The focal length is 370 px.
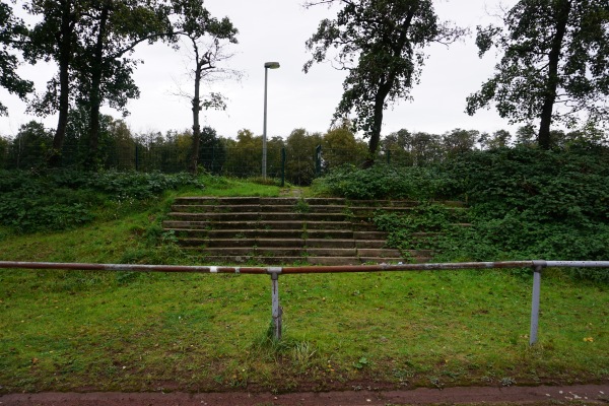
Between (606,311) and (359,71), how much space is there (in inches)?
432

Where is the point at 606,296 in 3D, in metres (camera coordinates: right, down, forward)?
(5.14, 1.60, 6.26)

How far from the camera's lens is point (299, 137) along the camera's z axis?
51625 millimetres

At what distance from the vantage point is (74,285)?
666 centimetres

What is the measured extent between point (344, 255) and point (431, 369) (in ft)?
16.2

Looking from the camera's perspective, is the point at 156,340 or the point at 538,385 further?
the point at 156,340

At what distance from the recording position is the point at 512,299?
19.5ft

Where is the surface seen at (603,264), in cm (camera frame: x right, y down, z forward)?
(302, 62, 372)

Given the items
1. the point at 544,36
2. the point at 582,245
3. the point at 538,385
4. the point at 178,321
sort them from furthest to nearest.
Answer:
1. the point at 544,36
2. the point at 582,245
3. the point at 178,321
4. the point at 538,385

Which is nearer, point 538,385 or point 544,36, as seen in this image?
point 538,385

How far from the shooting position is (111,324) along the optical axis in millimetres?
4859

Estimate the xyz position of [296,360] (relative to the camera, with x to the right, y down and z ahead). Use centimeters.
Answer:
(-7, 149, 347)

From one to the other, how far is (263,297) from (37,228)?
7.15 meters

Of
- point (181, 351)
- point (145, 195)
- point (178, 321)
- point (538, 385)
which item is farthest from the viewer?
point (145, 195)

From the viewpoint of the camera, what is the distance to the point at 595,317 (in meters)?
5.27

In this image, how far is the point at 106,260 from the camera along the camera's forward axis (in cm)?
796

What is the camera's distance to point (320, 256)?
8.36 m

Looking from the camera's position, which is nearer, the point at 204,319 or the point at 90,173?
the point at 204,319

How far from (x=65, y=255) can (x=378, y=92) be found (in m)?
12.0

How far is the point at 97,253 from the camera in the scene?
8250mm

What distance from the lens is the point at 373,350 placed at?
3.89 metres

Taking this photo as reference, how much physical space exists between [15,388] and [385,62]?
13.7 metres

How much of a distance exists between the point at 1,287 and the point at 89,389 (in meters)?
4.84
